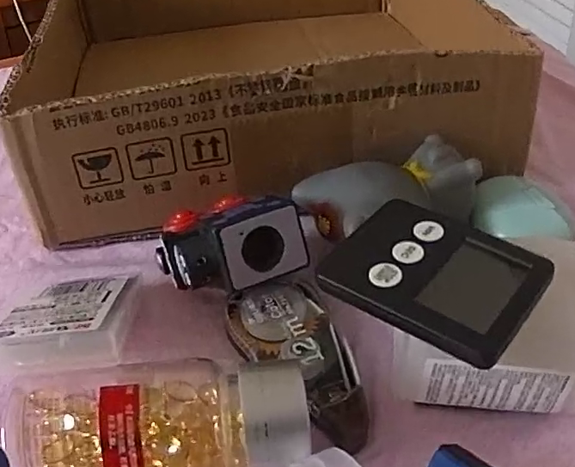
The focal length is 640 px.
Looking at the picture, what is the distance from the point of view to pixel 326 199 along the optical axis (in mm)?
269

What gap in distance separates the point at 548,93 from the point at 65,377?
377 millimetres

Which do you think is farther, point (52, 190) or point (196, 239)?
point (52, 190)

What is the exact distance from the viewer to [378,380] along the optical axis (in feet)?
0.77

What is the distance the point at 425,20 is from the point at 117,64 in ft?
0.72

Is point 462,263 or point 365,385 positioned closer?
point 462,263

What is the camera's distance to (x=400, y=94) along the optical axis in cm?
28.1

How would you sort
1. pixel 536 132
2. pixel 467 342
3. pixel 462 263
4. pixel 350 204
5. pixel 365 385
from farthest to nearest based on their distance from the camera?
pixel 536 132
pixel 350 204
pixel 365 385
pixel 462 263
pixel 467 342

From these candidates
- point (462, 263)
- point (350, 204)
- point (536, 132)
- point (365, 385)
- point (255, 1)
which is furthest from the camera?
point (255, 1)

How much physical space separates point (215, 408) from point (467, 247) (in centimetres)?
10.2

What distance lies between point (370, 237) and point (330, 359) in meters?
0.05

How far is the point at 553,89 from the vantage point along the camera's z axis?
427 mm

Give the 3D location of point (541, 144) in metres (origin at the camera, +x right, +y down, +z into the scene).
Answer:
(0.156, -0.056, 0.369)

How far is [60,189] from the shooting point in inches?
10.93

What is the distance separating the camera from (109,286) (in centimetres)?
24.9

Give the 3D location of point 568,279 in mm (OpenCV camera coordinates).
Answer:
(102, 14, 215)

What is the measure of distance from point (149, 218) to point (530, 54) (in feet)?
0.65

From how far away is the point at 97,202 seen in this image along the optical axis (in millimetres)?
286

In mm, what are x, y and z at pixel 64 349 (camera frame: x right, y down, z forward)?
(-70, 36, 190)

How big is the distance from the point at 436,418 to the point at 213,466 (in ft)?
0.29

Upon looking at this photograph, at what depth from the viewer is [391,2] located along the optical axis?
493mm

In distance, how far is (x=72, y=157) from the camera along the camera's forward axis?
26.9 cm

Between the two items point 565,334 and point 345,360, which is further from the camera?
point 345,360
